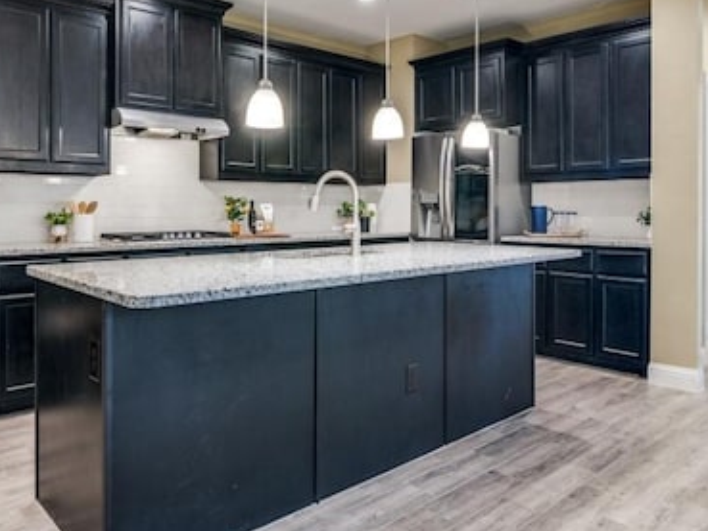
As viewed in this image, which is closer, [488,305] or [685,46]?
[488,305]

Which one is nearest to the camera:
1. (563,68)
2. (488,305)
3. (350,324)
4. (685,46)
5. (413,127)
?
(350,324)

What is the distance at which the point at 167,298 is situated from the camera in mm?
1687

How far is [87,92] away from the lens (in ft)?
12.7

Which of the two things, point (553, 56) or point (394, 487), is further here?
point (553, 56)

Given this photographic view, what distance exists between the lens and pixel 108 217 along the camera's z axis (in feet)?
14.5

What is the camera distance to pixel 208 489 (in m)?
2.18

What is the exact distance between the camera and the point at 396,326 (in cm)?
282

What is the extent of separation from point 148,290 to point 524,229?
4386 mm

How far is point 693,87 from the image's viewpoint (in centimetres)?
422

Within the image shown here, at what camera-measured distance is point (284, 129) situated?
17.3ft

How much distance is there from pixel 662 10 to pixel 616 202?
156cm

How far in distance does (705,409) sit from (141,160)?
4.07 metres

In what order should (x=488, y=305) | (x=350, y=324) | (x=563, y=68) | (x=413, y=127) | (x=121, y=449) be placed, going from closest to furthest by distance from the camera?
(x=121, y=449) < (x=350, y=324) < (x=488, y=305) < (x=563, y=68) < (x=413, y=127)

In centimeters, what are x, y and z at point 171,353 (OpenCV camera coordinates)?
(-60, 29, 202)

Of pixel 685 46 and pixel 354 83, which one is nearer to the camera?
pixel 685 46

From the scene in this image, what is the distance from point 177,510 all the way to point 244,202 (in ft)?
10.9

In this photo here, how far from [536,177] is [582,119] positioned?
61 centimetres

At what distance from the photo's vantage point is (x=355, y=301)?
261cm

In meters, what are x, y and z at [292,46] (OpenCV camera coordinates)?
(-0.54, -1.93, 5.25)

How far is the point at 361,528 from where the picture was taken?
2447 mm

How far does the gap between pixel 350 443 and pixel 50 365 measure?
48.9 inches

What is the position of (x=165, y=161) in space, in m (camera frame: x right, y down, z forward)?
(-1.50, -0.82, 4.72)
